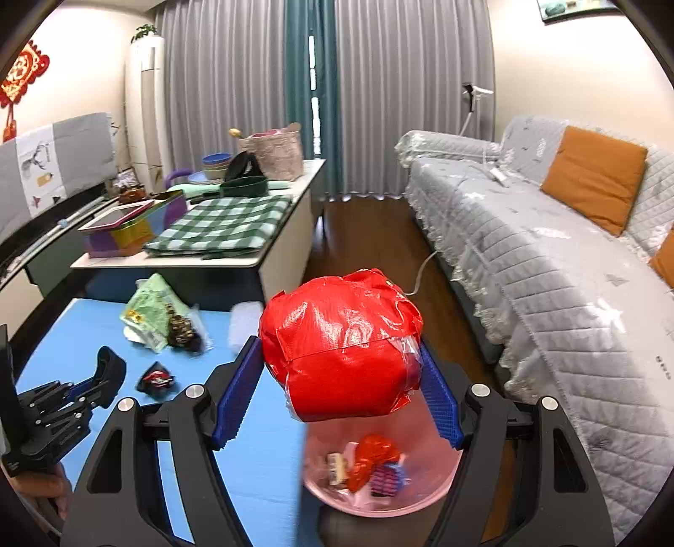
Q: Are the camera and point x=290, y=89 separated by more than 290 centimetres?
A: No.
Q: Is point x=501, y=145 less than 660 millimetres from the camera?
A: No.
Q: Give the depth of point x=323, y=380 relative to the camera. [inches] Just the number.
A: 4
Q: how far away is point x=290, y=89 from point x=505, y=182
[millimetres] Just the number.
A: 1699
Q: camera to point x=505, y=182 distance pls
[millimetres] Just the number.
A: 883
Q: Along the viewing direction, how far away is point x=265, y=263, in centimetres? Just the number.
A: 42
